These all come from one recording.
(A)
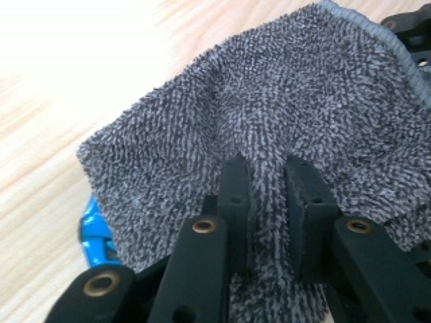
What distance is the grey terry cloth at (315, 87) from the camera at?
0.114 m from the camera.

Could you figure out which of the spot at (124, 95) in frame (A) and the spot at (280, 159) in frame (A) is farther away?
the spot at (124, 95) in frame (A)

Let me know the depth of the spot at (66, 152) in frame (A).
The depth is 0.180 m.

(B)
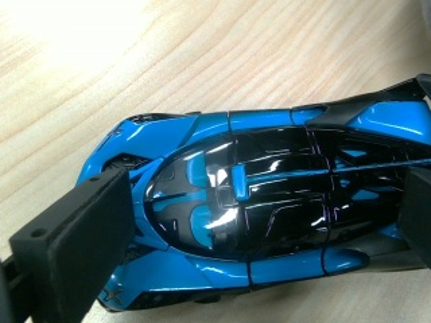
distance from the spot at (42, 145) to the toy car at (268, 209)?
Close to 0.107 m.

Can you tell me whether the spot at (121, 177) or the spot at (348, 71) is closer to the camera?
It looks like the spot at (121, 177) is nearer.

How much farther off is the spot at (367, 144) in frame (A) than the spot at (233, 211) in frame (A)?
0.023 m behind.

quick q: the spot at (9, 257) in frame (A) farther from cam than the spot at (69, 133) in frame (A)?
no

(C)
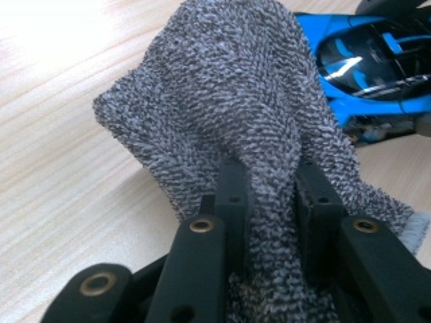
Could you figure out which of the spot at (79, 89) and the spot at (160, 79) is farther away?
the spot at (79, 89)

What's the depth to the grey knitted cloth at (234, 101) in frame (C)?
The grey knitted cloth at (234, 101) in frame (C) sits about 0.092 m away.

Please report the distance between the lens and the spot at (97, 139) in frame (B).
I'd say 0.137 m.

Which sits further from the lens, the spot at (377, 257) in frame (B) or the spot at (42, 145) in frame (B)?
It would be the spot at (42, 145) in frame (B).

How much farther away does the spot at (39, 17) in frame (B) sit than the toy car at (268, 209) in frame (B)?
It's 0.076 m deeper.

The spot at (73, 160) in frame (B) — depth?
It's about 0.133 m away.

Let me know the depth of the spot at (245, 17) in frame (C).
Around 0.103 m.

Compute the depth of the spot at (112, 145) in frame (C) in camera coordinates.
The spot at (112, 145) in frame (C) sits about 0.182 m away.

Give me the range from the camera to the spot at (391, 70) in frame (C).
0.126 m.

